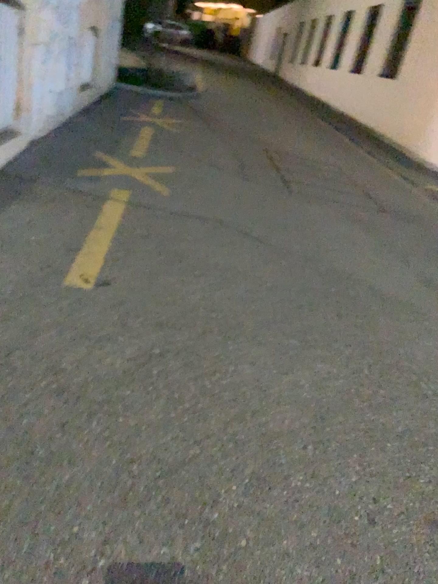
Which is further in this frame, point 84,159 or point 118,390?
point 84,159

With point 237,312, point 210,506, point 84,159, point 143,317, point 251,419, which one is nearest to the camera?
point 210,506

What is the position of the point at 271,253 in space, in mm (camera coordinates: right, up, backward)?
(403, 245, -3703)

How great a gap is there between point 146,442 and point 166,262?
1.54m

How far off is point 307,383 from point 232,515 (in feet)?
2.90

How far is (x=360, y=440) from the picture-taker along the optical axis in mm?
2047

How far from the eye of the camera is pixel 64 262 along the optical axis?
9.17 ft

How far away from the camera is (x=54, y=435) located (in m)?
1.69

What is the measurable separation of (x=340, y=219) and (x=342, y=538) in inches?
147

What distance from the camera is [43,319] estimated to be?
2.28 metres

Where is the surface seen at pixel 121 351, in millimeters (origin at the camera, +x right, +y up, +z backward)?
(-437, -295, -2199)

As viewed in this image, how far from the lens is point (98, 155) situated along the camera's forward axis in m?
4.89

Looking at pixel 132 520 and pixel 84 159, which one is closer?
pixel 132 520

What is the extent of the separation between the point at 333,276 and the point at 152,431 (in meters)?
2.17

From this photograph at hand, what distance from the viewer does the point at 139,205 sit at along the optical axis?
3.94 meters

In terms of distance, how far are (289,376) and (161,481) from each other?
0.91 metres

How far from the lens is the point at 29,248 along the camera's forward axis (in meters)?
2.84

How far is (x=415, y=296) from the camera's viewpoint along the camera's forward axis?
3.61m

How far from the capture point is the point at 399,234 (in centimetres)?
495

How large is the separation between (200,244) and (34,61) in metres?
2.19

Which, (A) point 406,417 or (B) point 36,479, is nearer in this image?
(B) point 36,479

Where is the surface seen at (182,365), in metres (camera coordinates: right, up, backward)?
(-0.16, -0.36, -2.21)

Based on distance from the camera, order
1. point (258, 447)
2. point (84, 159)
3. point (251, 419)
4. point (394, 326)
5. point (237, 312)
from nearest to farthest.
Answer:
1. point (258, 447)
2. point (251, 419)
3. point (237, 312)
4. point (394, 326)
5. point (84, 159)
